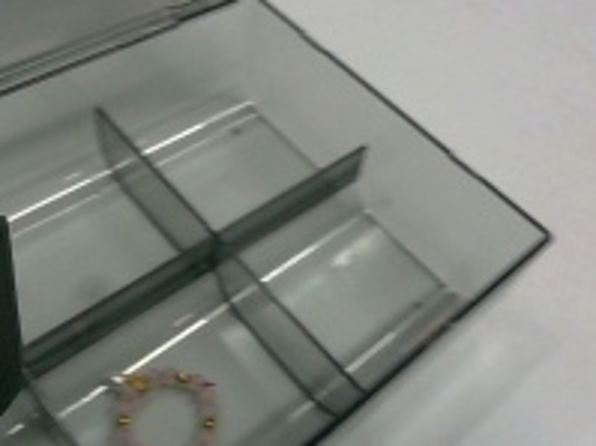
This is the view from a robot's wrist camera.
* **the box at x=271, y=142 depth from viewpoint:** 232 millimetres
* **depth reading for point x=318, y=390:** 176 millimetres
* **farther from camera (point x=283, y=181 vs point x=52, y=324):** point x=283, y=181
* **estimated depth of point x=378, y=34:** 285 millimetres
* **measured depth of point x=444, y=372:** 193 millimetres
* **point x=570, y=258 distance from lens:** 228 millimetres
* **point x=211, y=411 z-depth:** 173 millimetres
